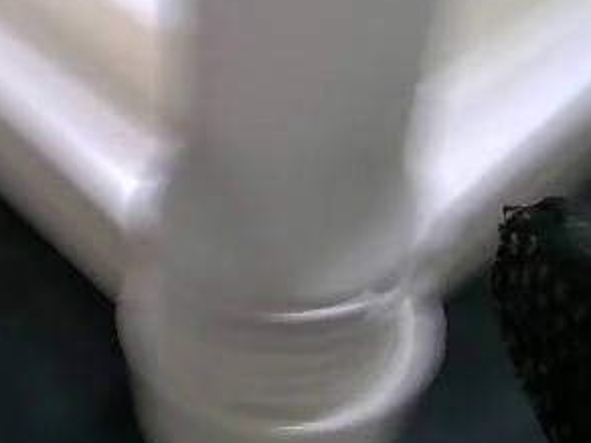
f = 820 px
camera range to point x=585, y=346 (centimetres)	8.4
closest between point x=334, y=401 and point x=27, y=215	point x=334, y=401
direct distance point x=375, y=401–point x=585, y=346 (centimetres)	5.4
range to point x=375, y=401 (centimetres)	13.3
